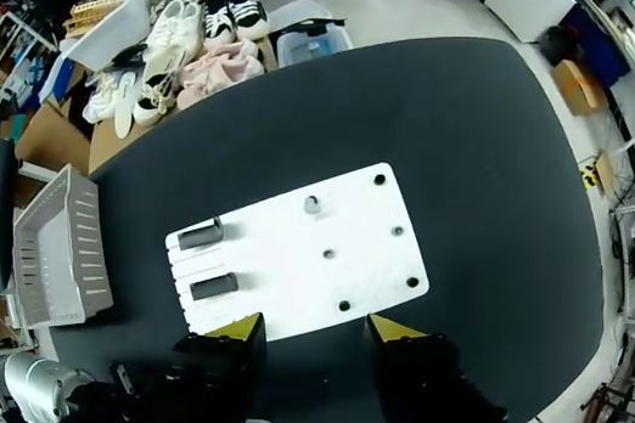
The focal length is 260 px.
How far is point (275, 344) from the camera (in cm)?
28.2
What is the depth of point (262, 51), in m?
0.566
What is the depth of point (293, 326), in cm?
27.5
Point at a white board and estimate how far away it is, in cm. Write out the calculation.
Position in the image: (276, 246)
Edge pixels: (275, 197), (317, 330)
Apparent size = sqrt((317 - 275)^2 + (330 - 197)^2) = 139 px
Physical size: about 16.1 cm
Distance = focal length * physical size / apparent size = 260 * 16.1 / 139 = 30.1 cm
